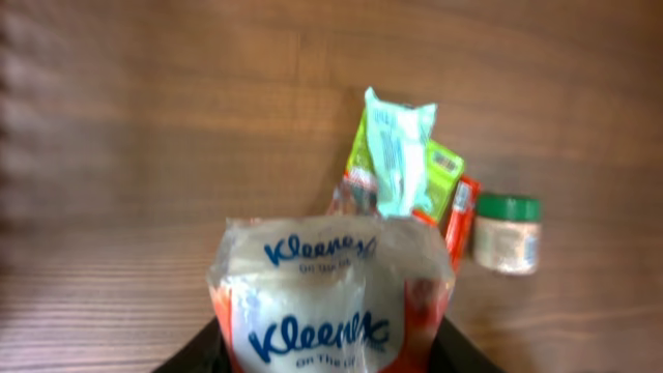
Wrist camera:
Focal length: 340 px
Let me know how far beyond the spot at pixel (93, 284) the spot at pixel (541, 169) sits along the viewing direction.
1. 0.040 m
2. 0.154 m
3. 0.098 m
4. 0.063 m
2.
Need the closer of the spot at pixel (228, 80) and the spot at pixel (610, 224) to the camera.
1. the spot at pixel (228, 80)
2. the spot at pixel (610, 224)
1.
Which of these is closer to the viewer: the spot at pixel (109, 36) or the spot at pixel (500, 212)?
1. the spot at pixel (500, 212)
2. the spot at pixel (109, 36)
2.
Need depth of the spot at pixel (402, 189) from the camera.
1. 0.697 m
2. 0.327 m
2.
